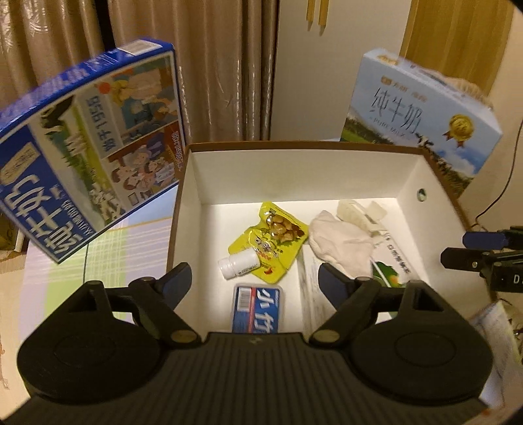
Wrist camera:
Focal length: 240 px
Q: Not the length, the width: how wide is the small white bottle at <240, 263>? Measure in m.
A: roughly 0.029 m
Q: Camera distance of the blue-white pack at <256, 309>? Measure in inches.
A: The camera is 9.7 in from the blue-white pack at <256, 309>.
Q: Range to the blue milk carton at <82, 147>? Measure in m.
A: Estimated at 0.225 m.
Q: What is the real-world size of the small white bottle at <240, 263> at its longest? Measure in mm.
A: Somewhere around 48 mm.
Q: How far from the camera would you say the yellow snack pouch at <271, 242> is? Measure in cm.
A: The yellow snack pouch at <271, 242> sits about 31.3 cm away.
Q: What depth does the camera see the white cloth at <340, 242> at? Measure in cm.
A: The white cloth at <340, 242> sits about 27.6 cm away.
